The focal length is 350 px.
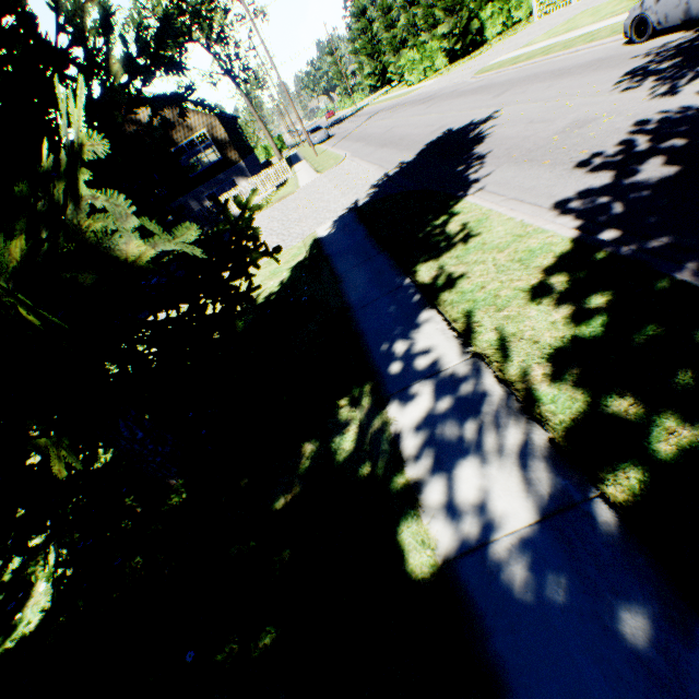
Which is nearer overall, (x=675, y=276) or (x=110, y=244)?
(x=110, y=244)

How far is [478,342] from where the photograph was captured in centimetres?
392

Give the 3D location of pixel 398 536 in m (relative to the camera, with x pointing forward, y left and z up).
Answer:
(2.77, -0.39, -1.48)

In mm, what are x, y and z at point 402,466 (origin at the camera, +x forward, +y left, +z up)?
(3168, -480, -1064)

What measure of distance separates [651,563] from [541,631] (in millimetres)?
736

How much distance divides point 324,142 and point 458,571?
41757mm

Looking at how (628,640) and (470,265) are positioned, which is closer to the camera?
(628,640)

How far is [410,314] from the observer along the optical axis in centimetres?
498

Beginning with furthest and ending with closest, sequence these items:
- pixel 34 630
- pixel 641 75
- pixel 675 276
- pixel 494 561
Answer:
pixel 641 75
pixel 34 630
pixel 675 276
pixel 494 561

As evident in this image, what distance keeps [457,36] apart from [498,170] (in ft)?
128

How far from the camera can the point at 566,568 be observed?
6.98 feet

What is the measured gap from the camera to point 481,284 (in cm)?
473

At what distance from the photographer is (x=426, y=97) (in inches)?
982

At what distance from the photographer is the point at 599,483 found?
238cm

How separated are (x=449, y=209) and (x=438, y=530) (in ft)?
21.1

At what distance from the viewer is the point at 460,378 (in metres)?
3.65

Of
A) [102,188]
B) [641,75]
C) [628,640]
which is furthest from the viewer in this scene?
[641,75]

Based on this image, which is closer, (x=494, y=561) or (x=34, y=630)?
(x=494, y=561)

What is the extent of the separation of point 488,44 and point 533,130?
1525 inches

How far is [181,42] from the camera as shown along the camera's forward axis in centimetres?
3653

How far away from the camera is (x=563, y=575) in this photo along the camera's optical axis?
6.93 ft

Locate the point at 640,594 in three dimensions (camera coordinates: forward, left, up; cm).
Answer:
(190, -159, -134)

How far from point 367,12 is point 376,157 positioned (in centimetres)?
5219
